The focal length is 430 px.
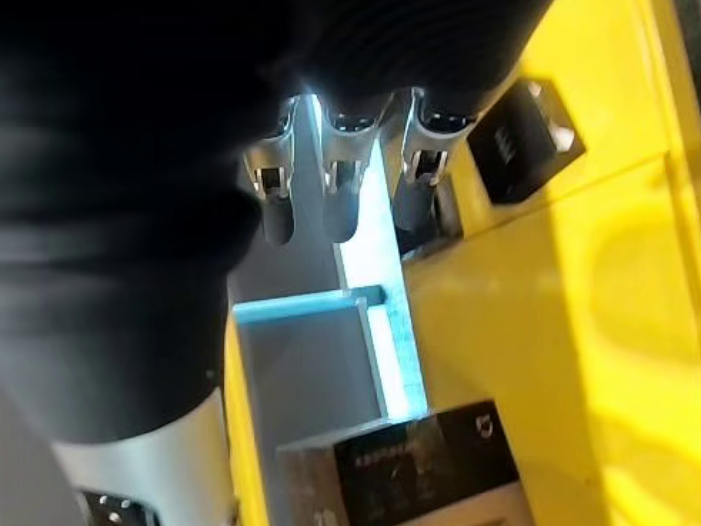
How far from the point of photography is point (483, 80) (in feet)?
0.264

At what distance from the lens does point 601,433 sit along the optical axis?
473 mm

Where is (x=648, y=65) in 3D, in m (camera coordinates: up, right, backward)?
(0.176, 0.267, -0.433)

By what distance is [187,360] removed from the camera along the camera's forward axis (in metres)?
0.070

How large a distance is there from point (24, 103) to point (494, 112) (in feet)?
1.861

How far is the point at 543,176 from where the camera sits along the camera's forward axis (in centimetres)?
50.9

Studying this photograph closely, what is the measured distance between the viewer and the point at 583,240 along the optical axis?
478mm

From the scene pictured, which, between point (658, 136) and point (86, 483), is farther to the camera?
point (658, 136)

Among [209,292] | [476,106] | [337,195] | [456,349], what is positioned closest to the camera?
[209,292]

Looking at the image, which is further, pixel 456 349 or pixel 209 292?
pixel 456 349

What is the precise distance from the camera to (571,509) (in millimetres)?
510

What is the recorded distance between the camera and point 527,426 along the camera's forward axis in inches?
21.82

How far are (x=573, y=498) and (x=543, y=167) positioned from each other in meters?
0.380

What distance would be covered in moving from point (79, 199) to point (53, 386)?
0.116ft

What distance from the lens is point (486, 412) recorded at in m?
0.606

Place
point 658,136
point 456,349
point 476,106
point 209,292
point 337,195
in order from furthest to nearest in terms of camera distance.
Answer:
point 456,349, point 658,136, point 337,195, point 476,106, point 209,292

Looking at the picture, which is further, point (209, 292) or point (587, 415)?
point (587, 415)

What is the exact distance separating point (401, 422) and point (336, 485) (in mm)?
120

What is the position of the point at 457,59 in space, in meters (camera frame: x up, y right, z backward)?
(0.030, 0.016, -0.070)

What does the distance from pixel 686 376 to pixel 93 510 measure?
1.575 feet

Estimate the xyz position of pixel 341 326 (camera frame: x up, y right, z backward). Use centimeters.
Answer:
(-14.6, -2.0, -99.5)

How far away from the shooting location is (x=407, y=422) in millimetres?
570

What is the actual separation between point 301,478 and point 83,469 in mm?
569
